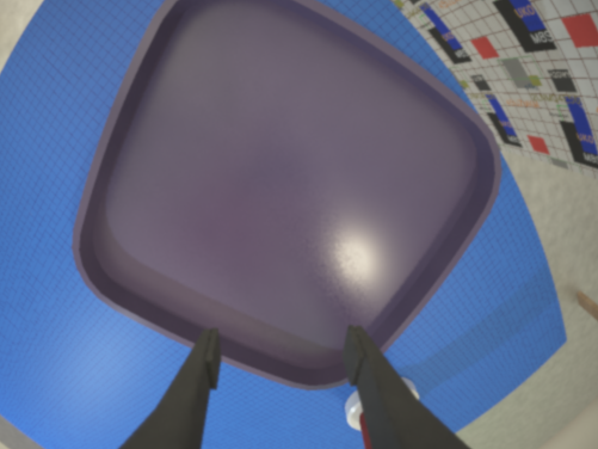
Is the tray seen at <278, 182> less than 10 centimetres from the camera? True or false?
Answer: false
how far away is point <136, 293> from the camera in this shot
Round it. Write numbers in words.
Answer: twenty-six centimetres
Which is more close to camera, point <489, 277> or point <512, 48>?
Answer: point <489, 277>
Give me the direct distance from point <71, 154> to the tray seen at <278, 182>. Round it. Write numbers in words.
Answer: eighteen centimetres
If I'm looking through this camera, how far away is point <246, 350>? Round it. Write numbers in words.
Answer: twenty-eight centimetres
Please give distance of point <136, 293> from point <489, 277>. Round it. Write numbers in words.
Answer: thirty-five centimetres
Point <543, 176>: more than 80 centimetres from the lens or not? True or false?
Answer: true
